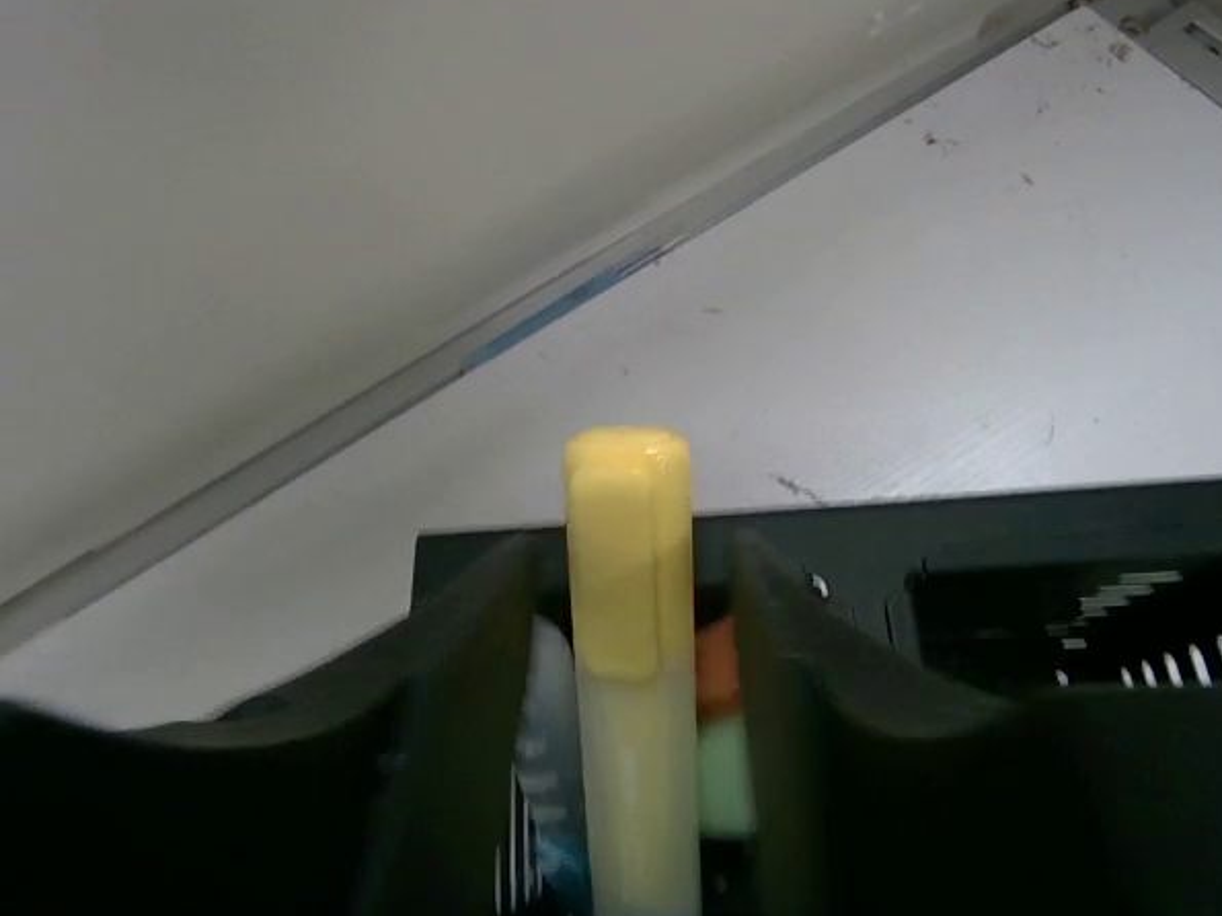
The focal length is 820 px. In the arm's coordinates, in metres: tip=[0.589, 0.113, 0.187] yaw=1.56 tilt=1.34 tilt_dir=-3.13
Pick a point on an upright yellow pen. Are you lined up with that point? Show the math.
Upright yellow pen: at (625, 506)
Where the gripper would land if it went straight down: (632, 552)
Offset right in the image ~ 0.001 m
Offset up in the image ~ 0.003 m
Image right, in the arm's axes = (cos(yaw), sin(yaw)) = (cos(1.56), sin(1.56)) = (0.011, 1.000)
Image up, in the arm's axes = (-sin(yaw), cos(yaw)) = (-1.000, 0.011)
Move = offset right * image right + offset up * image up = 0.001 * (0.011, 1.000) + 0.003 * (-1.000, 0.011) = (-0.003, 0.001) m
New position = tip + move = (0.589, 0.113) + (-0.003, 0.001) = (0.586, 0.114) m
Distance to move = sqrt((-0.003)**2 + 0.001**2) = 0.003 m
Lined up (within 0.02 m)? 0.003 < 0.02, so yes
